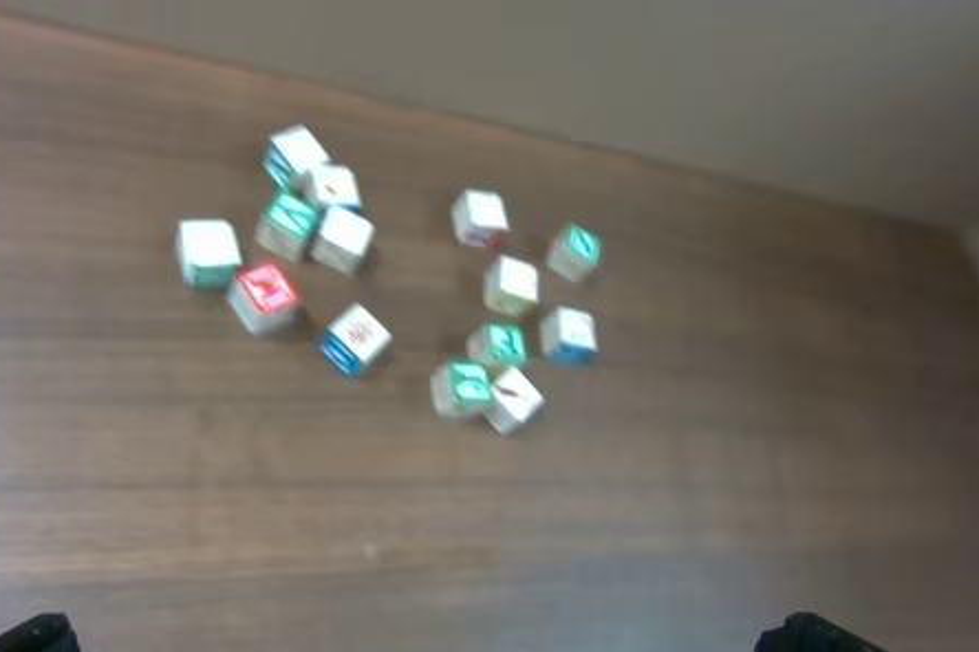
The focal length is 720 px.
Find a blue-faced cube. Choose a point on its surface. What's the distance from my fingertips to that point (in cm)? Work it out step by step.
Where the fingertips would meet: at (425, 650), depth ≈ 9.5 cm
Blue-faced cube: at (358, 338), depth ≈ 46.3 cm
Ahead = object depth - fingertip depth = 46.3 - 9.5 = 36.8 cm
Right of the fingertips ≈ -4.7 cm
Down from the fingertips ≈ -7.2 cm
Distance = sqrt(ahead^2 + right^2 + down^2) = sqrt(36.8^2 + (-4.7)^2 + (-7.2)^2) = 37.8 cm
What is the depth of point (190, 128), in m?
0.503
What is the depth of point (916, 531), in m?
0.654
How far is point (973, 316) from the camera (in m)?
0.835
